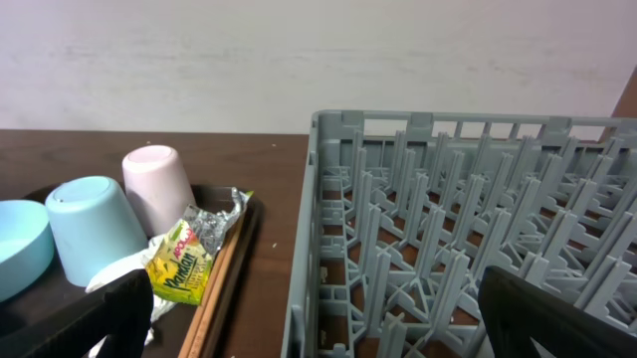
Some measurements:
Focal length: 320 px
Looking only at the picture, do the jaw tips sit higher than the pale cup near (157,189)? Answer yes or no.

no

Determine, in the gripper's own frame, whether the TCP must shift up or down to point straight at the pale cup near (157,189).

down

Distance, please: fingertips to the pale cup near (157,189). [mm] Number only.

290

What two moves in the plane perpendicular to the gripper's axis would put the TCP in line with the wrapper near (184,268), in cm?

left: 12.3, then down: 12.9

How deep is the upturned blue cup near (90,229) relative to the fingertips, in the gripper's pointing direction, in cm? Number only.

16.0

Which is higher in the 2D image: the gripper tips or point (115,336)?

the gripper tips

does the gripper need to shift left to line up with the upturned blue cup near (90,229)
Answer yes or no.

yes

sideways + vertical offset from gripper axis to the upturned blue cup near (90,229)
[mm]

left: 196, then down: 84

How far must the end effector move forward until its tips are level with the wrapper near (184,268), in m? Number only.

0.164

